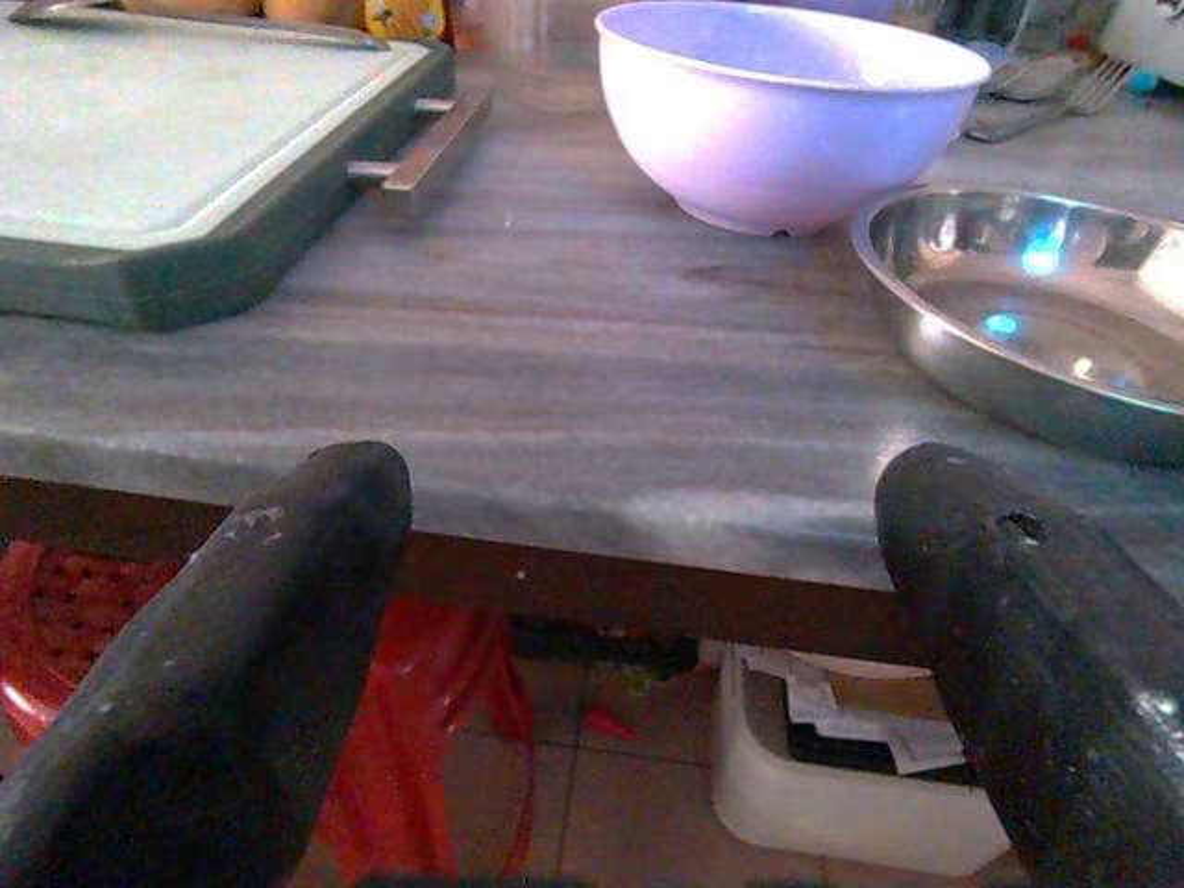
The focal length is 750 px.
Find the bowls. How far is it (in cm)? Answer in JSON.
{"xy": [798, 110], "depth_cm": 22.5}
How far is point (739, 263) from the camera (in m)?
0.266
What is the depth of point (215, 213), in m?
0.214
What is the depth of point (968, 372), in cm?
18.9
